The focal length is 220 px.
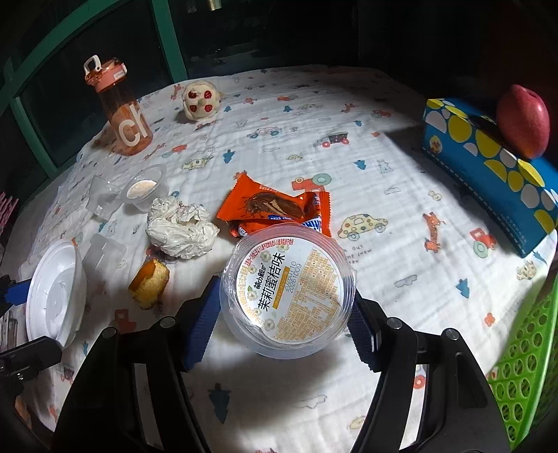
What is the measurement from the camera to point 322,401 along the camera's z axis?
0.342ft

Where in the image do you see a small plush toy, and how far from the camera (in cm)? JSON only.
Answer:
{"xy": [201, 99], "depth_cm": 33.6}

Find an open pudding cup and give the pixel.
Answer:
(144, 187)

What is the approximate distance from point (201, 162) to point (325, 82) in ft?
1.298

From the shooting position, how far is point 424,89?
42.0cm

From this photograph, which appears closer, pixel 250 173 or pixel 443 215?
pixel 443 215

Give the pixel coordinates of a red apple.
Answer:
[523,121]

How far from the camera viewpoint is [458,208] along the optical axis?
183mm

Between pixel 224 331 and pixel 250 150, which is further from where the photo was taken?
pixel 250 150

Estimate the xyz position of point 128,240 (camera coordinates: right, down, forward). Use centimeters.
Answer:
(-18.4, 1.9, 21.3)

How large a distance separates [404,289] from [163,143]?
44.2 centimetres

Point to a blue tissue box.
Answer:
(488, 156)

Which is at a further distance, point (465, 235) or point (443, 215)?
point (443, 215)

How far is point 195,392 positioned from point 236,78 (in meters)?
0.658

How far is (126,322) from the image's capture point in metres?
0.151

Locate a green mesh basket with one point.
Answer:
(523, 366)

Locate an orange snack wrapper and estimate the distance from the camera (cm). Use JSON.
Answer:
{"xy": [276, 209], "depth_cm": 18.3}

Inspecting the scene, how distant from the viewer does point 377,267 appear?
16.2 centimetres

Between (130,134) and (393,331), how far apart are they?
0.471 metres

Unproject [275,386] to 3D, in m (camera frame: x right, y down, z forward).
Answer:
(-0.003, 0.110, 0.116)

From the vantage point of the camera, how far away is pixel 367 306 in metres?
0.087

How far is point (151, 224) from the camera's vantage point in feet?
0.492

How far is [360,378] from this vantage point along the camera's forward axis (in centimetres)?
11.0
